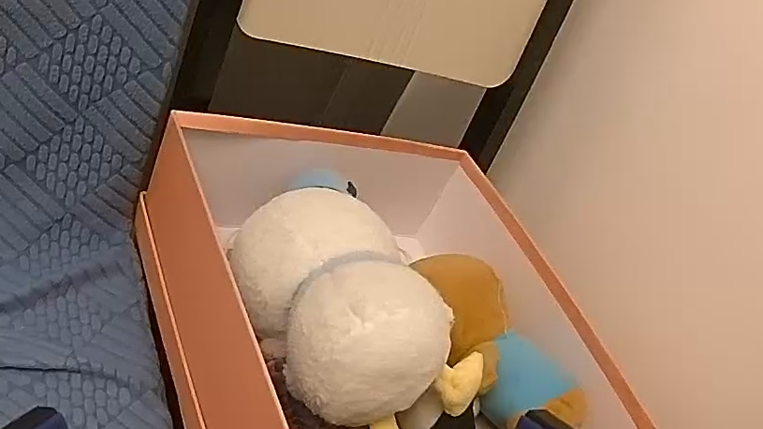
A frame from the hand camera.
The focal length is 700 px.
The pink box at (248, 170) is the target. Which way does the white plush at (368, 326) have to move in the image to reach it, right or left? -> left
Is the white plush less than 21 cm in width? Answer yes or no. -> yes
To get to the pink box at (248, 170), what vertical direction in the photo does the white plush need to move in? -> up
